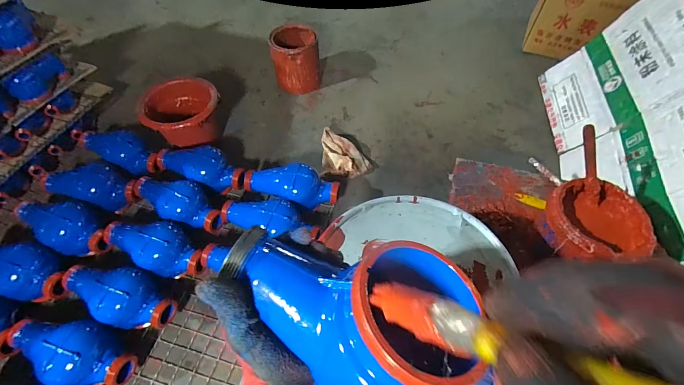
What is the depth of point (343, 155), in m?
0.915
